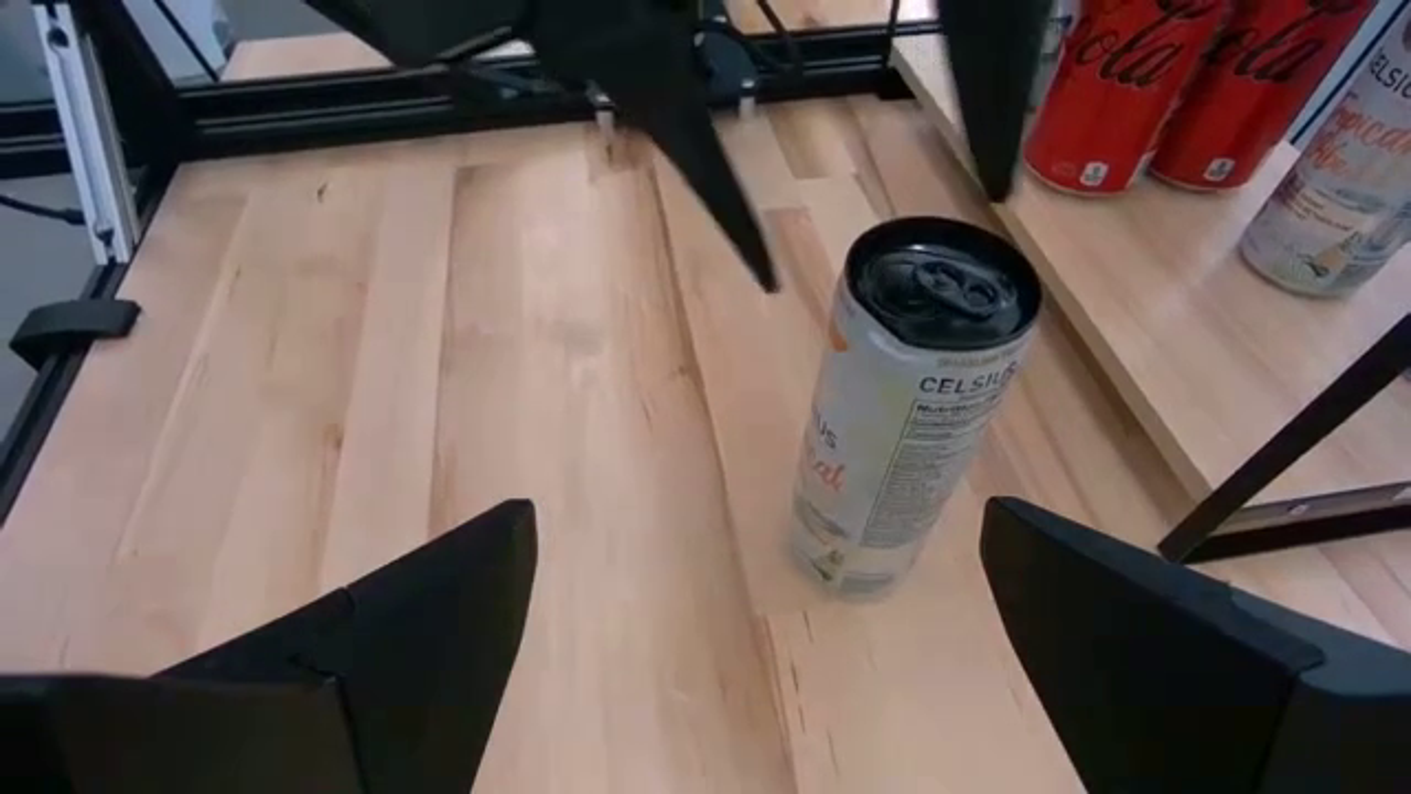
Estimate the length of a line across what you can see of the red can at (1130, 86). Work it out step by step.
Physical span ≈ 6.0 cm
Opposite edges: (1064, 50), (1171, 109)
Apparent span = √((1171 − 1064)² + (109 − 50)²) = 122 px
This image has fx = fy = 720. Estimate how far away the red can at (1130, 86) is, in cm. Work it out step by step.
Depth = focal length × physical span ÷ apparent span = 720 × 6.0 ÷ 122 = 35.4 cm
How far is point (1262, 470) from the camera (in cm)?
25.8
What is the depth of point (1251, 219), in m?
0.39
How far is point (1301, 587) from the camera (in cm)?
30.7
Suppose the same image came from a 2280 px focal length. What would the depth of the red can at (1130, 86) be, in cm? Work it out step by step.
Depth = focal length × physical span ÷ apparent span = 2280 × 6.0 ÷ 122 = 112.1 cm
